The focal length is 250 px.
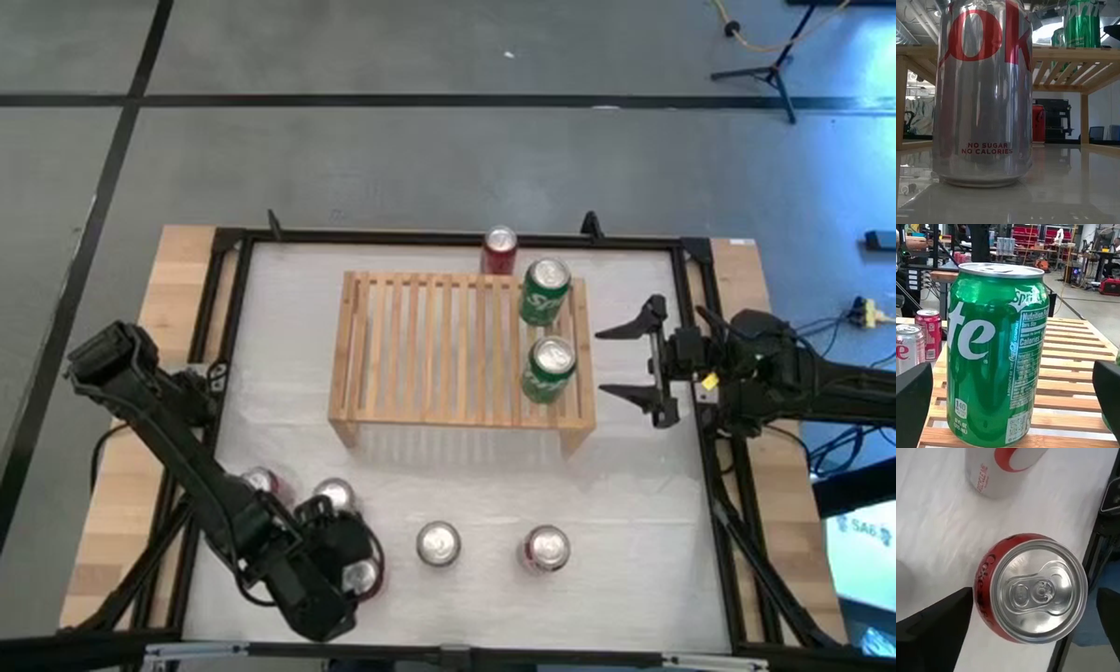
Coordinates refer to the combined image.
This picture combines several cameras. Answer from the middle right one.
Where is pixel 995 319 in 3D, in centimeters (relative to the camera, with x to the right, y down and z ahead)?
(-0.7, -0.9, 14.0)

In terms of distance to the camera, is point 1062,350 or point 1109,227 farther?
point 1109,227

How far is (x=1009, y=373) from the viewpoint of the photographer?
15.5cm

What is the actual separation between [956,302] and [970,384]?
53 mm

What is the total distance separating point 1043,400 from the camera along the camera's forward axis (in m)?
0.247

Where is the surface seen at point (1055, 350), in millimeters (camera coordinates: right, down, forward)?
(69, 21, 377)

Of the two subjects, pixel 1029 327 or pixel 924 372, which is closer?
pixel 924 372

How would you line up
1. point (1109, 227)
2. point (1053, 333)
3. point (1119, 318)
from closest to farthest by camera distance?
point (1053, 333) < point (1119, 318) < point (1109, 227)

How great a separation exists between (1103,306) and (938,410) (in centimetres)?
437.4

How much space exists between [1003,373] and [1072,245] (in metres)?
5.412

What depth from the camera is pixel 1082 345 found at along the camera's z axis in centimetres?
40.1

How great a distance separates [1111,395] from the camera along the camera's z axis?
9.7 centimetres

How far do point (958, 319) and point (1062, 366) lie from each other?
0.207 m

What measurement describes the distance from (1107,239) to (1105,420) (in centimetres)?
563.7

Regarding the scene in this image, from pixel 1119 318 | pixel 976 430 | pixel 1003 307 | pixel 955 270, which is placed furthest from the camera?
pixel 1119 318

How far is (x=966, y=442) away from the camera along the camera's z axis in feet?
0.594

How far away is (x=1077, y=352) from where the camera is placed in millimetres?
376

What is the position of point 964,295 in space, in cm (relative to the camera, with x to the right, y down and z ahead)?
(-2.5, -2.3, 14.3)

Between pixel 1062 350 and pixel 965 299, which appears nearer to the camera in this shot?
pixel 965 299

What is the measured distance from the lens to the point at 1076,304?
420.5 centimetres

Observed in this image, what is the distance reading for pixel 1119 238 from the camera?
526.4cm

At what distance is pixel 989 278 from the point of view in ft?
0.458

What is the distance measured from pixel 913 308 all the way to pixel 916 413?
699mm
